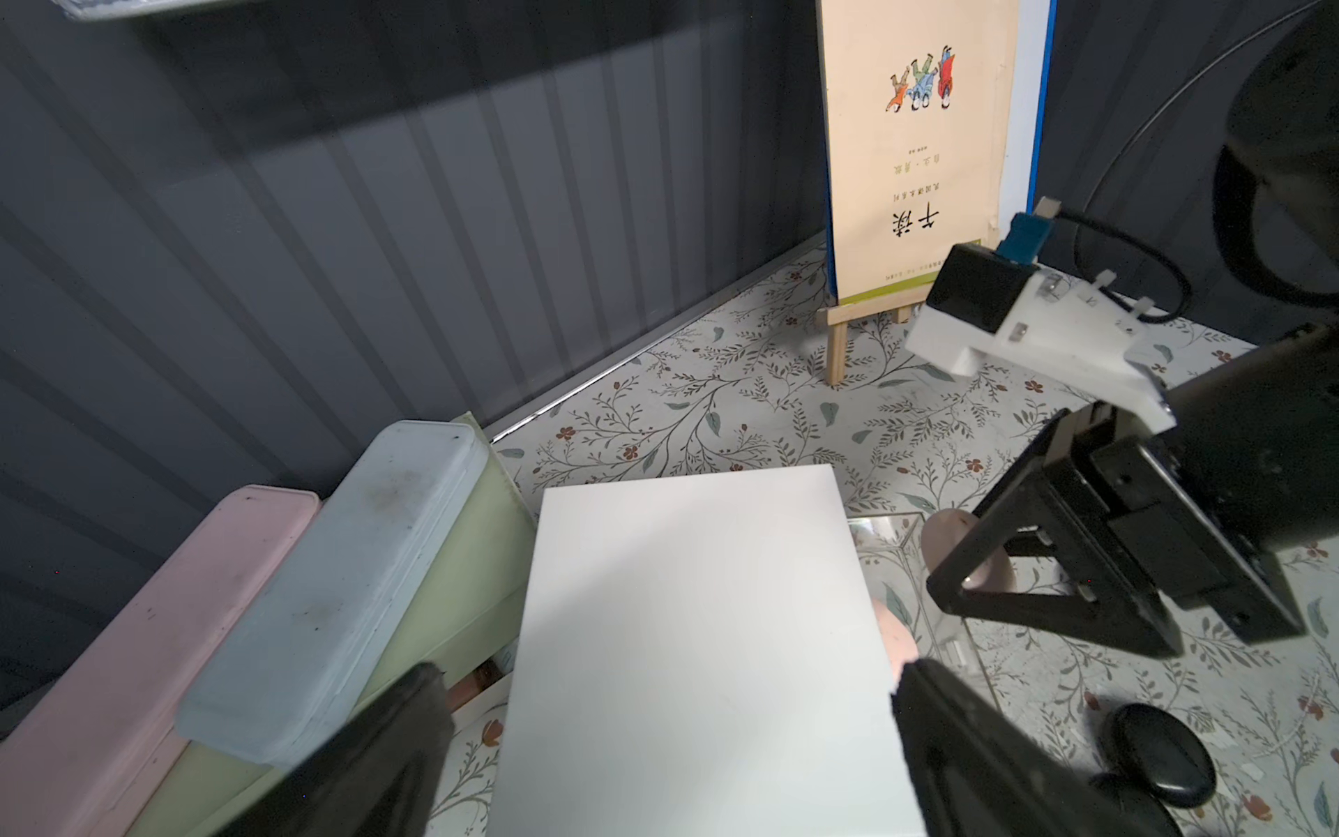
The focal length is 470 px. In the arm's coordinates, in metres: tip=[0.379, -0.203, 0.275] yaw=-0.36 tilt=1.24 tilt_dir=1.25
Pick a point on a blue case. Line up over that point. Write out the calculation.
Blue case: at (346, 580)
Going straight down, the gripper lands at: (709, 784)
Error right in the picture ≈ -0.205 m
Error up in the picture ≈ 0.097 m
Picture right, in the arm's axes = (cos(yaw), sin(yaw)) = (cos(-0.36), sin(-0.36)) = (0.936, -0.352)
Picture up, in the arm's axes = (-sin(yaw), cos(yaw)) = (0.352, 0.936)
Move = error right × picture right + error up × picture up = -0.205 × (0.936, -0.352) + 0.097 × (0.352, 0.936) = (-0.158, 0.163) m
Target = tip + move = (0.379, -0.203) + (-0.158, 0.163) = (0.221, -0.040) m
Distance to move = √((-0.158)² + 0.163²) = 0.227 m
Lined up to begin with (within 0.02 m)? 0.227 ≥ 0.02, so no
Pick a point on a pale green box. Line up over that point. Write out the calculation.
Pale green box: at (465, 580)
Going straight down, the gripper lands at: (709, 784)
Error right in the picture ≈ -0.149 m
Error up in the picture ≈ 0.107 m
Picture right, in the arm's axes = (cos(yaw), sin(yaw)) = (cos(-0.36), sin(-0.36)) = (0.936, -0.352)
Picture up, in the arm's axes = (-sin(yaw), cos(yaw)) = (0.352, 0.936)
Move = error right × picture right + error up × picture up = -0.149 × (0.936, -0.352) + 0.107 × (0.352, 0.936) = (-0.102, 0.153) m
Target = tip + move = (0.379, -0.203) + (-0.102, 0.153) = (0.277, -0.050) m
Distance to move = √((-0.102)² + 0.153²) = 0.184 m
Lined up to begin with (within 0.02 m)? 0.184 ≥ 0.02, so no
